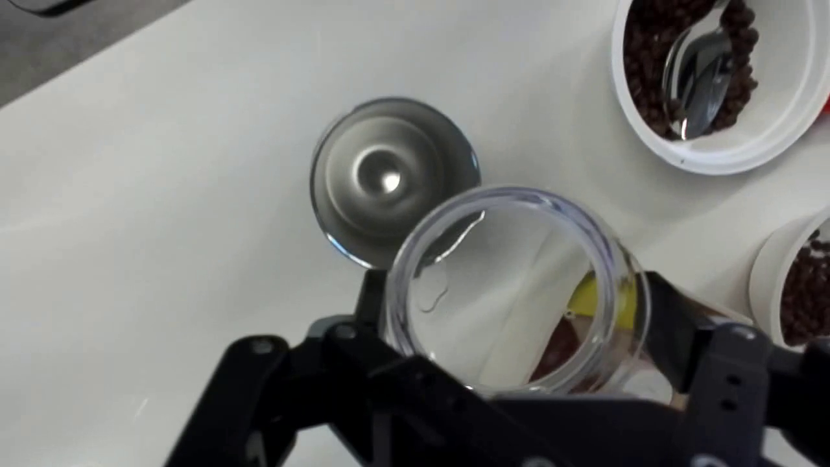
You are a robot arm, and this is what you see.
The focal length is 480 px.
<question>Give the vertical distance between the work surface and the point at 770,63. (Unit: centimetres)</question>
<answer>2 cm</answer>
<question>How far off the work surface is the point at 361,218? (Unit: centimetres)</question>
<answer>4 cm</answer>
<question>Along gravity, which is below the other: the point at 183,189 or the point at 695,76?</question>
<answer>The point at 183,189</answer>
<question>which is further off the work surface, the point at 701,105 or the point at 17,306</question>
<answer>The point at 701,105</answer>
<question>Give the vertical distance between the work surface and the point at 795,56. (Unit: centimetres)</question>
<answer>3 cm</answer>
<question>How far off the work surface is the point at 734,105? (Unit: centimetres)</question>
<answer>2 cm</answer>
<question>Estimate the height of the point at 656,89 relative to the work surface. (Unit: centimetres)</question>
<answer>2 cm</answer>
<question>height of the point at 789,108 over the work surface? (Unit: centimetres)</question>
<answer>4 cm</answer>
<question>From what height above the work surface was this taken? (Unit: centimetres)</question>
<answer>33 cm</answer>
